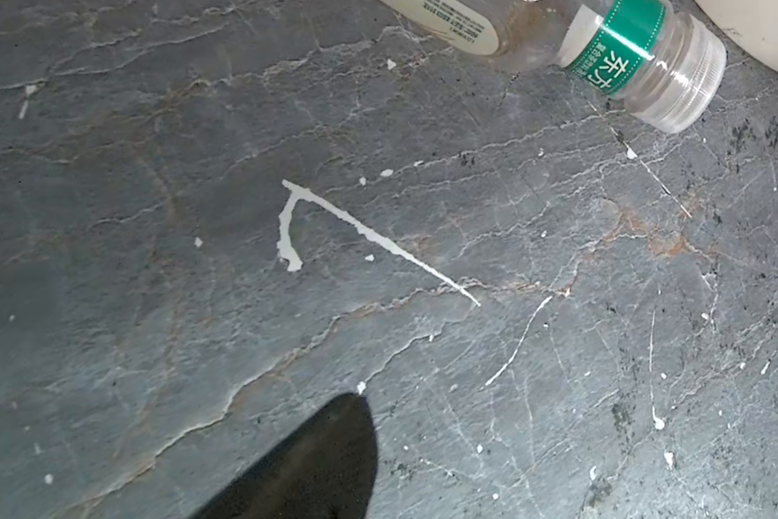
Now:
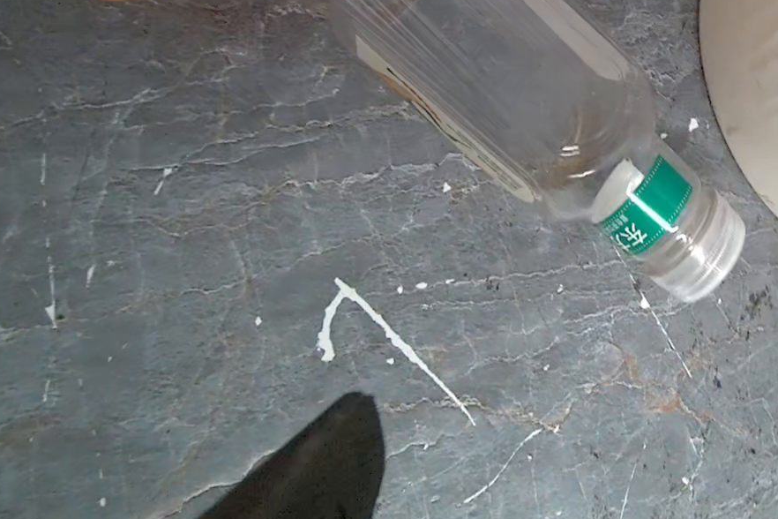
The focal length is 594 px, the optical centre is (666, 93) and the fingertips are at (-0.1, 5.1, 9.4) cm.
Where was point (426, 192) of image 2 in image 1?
[369, 72]
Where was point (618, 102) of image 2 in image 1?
out of view
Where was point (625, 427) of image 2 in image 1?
[637, 277]
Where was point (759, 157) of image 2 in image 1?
out of view
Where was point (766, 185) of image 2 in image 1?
[730, 15]
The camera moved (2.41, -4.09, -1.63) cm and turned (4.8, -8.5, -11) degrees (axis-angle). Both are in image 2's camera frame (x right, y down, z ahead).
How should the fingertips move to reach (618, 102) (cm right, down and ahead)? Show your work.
Match in image 1: out of view, so can't triangulate
Estimated depth ≈ 21.4 cm
Right of the camera = (x - centre x) * depth / focal length = (618 - 666) * 21.4 / 594 = -1.7 cm
Down from the camera = (y - centre y) * depth / focal length = (102 - 93) * 21.4 / 594 = 0.3 cm
From the fingertips = (right, down, depth) - fingertips = (-1.7, 0.3, 21.4) - (-0.1, 5.1, 9.4) = (-1.6, -4.8, 12.0) cm
Between the fingers? no
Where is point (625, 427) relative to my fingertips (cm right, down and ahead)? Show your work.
Match in image 1: (637, 277)
Lens distortion: small, but non-square pixels can throw off triangulation
Estimated depth ≈ 23.9 cm
Right of the camera ≈ -1.7 cm
Down from the camera ≈ 12.6 cm
From the fingertips = (right, down, depth) - fingertips = (-1.7, 12.6, 23.9) - (-0.1, 5.1, 9.4) = (-1.6, 7.5, 14.5) cm
Between the fingers? no
